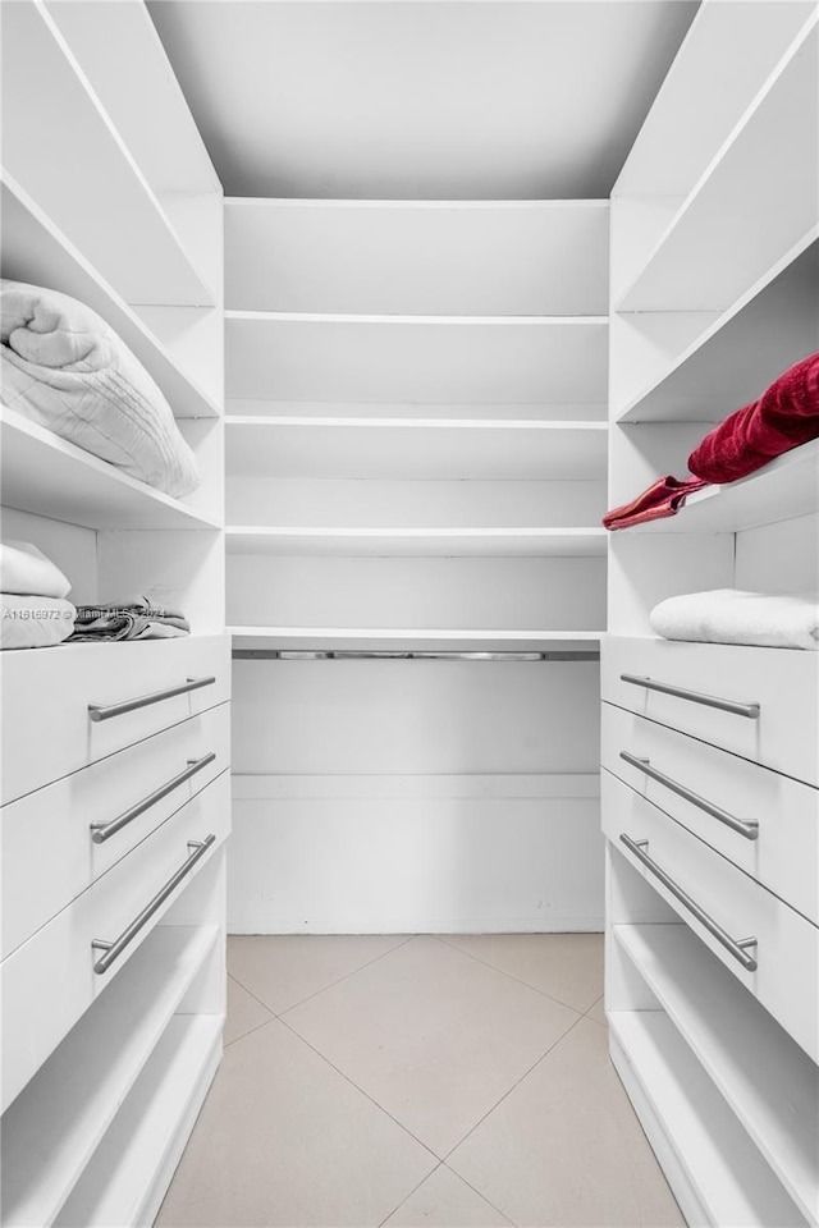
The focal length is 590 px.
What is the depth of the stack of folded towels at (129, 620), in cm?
97.8
